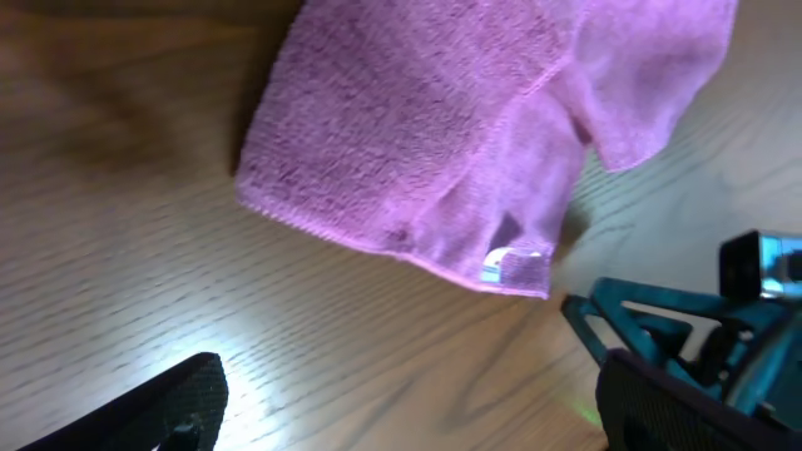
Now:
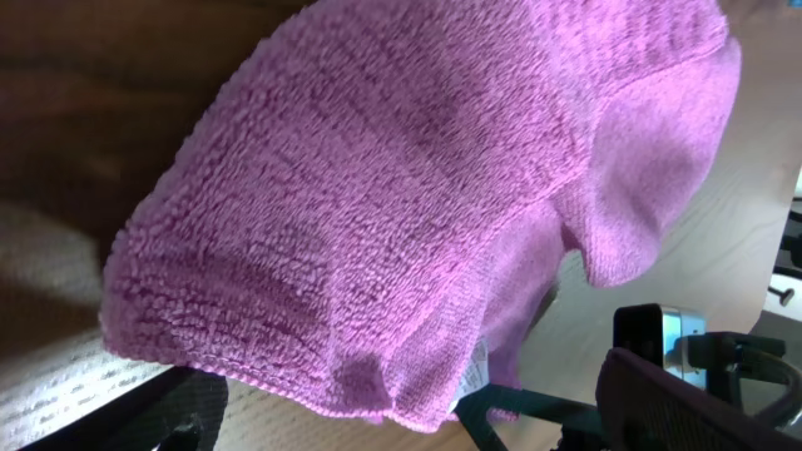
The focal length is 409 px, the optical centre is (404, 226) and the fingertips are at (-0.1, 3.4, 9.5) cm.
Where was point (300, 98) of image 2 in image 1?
[343, 21]
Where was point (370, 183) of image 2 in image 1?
[408, 89]
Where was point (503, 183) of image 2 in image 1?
[503, 78]
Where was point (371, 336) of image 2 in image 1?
[409, 204]
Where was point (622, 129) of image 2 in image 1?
[618, 29]
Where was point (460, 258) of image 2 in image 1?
[480, 142]
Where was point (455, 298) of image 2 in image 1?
[477, 178]
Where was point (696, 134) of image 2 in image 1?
[701, 27]
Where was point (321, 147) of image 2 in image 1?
[365, 59]
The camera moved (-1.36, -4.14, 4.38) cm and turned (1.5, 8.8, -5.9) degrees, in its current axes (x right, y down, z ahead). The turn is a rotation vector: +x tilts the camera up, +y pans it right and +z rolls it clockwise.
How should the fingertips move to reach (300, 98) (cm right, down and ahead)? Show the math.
In image 1: (343, 21)
Lens distortion: small
Without the rotation = (343, 21) rotated by (-1.5, -8.8, 5.9) degrees = (300, 20)
Disparity in y = 20 - 98 = -78 px
Pixels from centre = 20 - 226 = -206 px
Depth = (focal length · move down - pixels from centre · move ahead) / disparity = (409 · (-4.14) - (-206) · 4.38) / (-78) = (-1693.26 - (-902.28)) / (-78) = -790.98 / (-78) = 10.1 cm
Right of the camera = (x - centre x) · depth / focal length = (300 - 404) · 10.1 / 409 = -2.6 cm
Down from the camera = (y - centre y) · depth / focal length = (98 - 226) · 10.1 / 409 = -3.2 cm
From the fingertips = (right, down, depth) - fingertips = (-2.6, -3.2, 10.1) - (-0.1, 3.4, 9.5) = (-2.5, -6.6, 0.6) cm
Would closing now pinch that exact spot? no
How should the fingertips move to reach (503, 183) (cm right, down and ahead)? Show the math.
In image 1: (503, 78)
Lens distortion: small
Without the rotation = (503, 78) rotated by (-1.5, -8.8, 5.9) degrees = (451, 101)
Disparity in y = 101 - 183 = -82 px
Pixels from centre = 101 - 226 = -125 px
Depth = (focal length · move down - pixels from centre · move ahead) / disparity = (409 · (-4.14) - (-125) · 4.38) / (-82) = (-1693.26 - (-547.5)) / (-82) = -1145.76 / (-82) = 14.0 cm
Right of the camera = (x - centre x) · depth / focal length = (503 - 404) · 14.0 / 409 = 3.4 cm
Down from the camera = (y - centre y) · depth / focal length = (183 - 226) · 14.0 / 409 = -1.5 cm
From the fingertips = (right, down, depth) - fingertips = (3.4, -1.5, 14.0) - (-0.1, 3.4, 9.5) = (3.5, -4.9, 4.5) cm
Would closing now pinch that exact spot? no
